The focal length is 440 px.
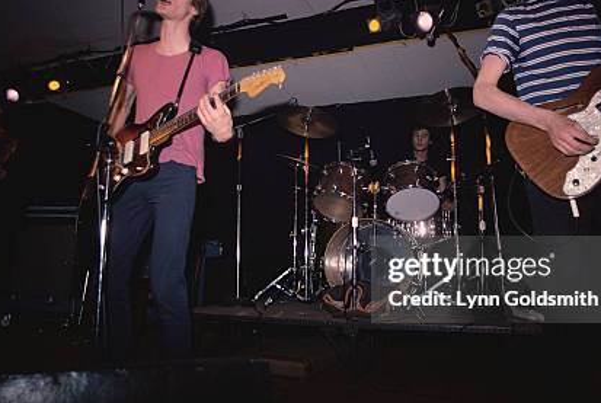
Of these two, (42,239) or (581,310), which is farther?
(42,239)

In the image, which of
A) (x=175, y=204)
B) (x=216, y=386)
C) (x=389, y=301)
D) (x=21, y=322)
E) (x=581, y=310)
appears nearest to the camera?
(x=216, y=386)

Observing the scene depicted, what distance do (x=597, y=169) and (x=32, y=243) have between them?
6475mm

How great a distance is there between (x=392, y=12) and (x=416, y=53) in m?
1.67

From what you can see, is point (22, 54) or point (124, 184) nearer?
point (124, 184)

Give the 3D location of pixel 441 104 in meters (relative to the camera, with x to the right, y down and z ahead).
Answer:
(1.75, -1.22, 5.39)

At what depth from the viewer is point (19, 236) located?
19.6 feet

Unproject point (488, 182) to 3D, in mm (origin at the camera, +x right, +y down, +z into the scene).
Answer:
(2219, -233, 5206)

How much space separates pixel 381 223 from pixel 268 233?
3.25m

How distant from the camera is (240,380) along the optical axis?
1.38 m

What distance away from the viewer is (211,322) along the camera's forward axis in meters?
4.63

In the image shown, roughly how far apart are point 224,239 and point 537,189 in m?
6.43

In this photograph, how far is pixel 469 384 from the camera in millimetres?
2918

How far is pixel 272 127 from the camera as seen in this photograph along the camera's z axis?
8.43m

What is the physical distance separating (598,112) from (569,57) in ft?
0.99

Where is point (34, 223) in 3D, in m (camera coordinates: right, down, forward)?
(-3.83, 0.31, 6.20)

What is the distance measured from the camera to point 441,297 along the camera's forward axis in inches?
188

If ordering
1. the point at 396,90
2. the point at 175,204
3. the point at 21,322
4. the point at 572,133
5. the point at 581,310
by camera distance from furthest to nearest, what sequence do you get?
the point at 396,90 → the point at 21,322 → the point at 581,310 → the point at 175,204 → the point at 572,133

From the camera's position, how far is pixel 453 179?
18.1ft

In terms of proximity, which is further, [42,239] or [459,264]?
[42,239]

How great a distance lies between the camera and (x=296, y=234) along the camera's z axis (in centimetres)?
607

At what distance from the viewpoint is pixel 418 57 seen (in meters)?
6.24

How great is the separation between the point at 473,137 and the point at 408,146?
1.09 meters
